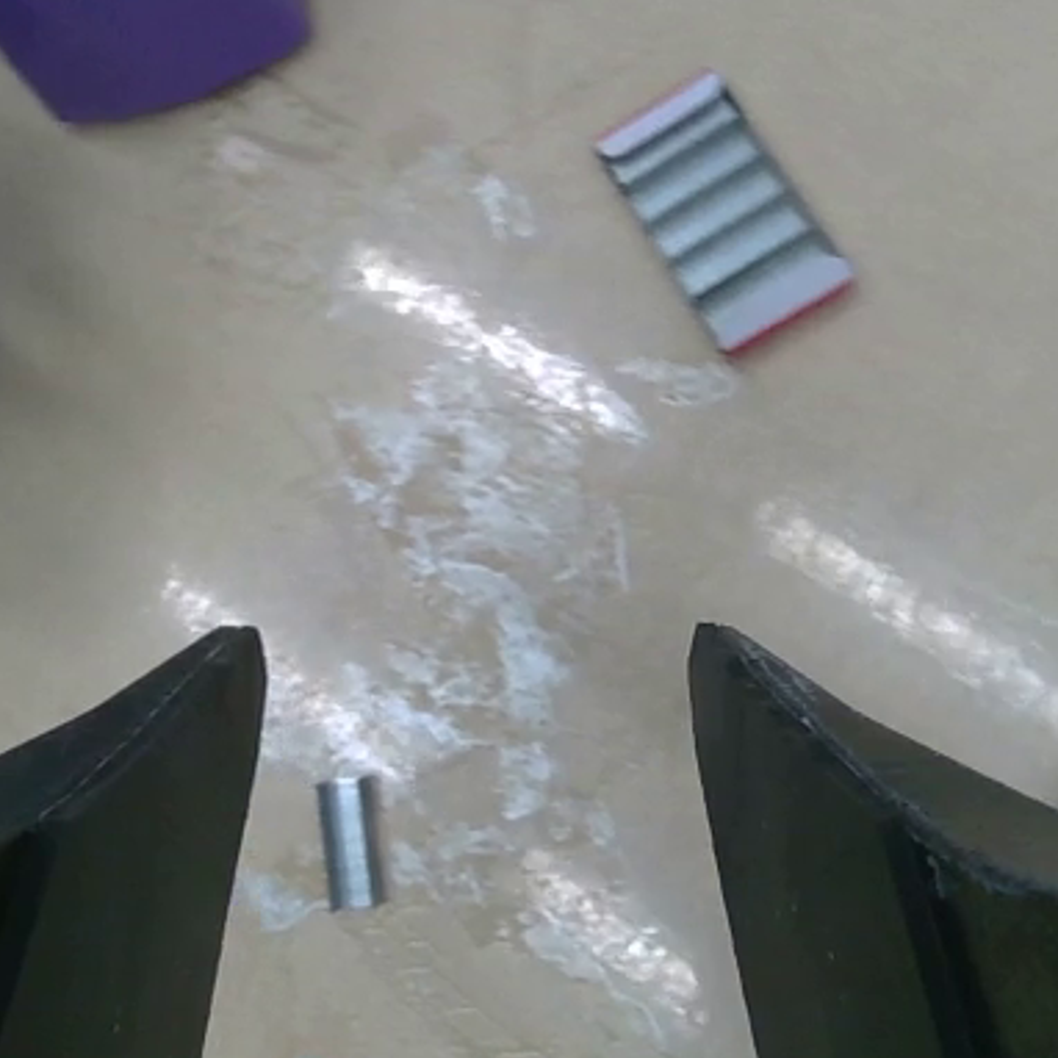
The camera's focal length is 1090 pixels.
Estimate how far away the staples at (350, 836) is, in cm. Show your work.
Physical size ≈ 3.7 cm
Endpoints: (346, 778), (355, 910)
Size in pixels = √((355 − 346)² + (910 − 778)²) = 132 px
Depth = focal length × physical size / size in pixels = 1090 × 3.7 / 132 = 30.6 cm
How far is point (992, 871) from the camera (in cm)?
6.5
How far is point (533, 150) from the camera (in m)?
0.319
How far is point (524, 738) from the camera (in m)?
0.297
